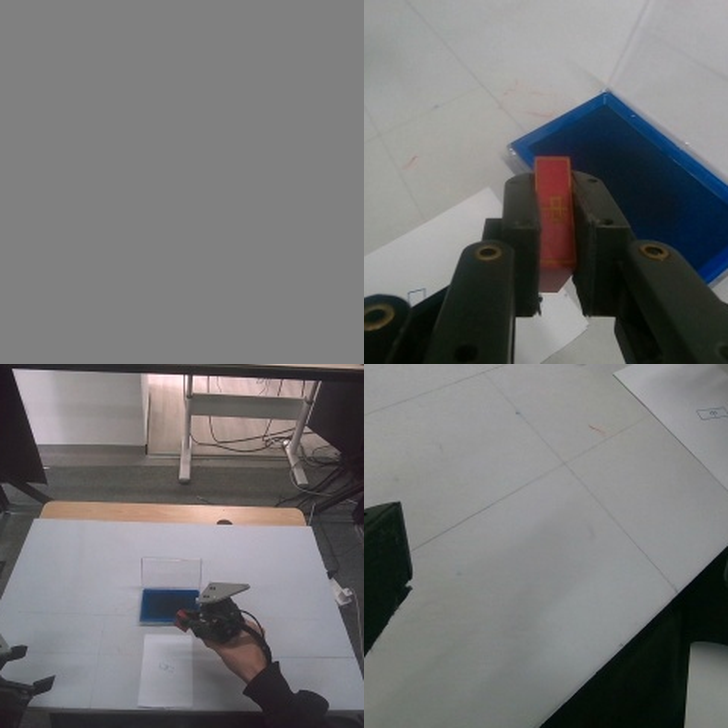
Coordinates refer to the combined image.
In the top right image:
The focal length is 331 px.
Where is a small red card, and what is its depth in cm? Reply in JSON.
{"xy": [554, 208], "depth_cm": 9.3}
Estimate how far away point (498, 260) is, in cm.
6.9
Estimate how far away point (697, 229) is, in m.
0.17
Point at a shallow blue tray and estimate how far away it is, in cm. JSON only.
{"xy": [655, 182], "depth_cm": 19.1}
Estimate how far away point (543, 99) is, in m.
0.26
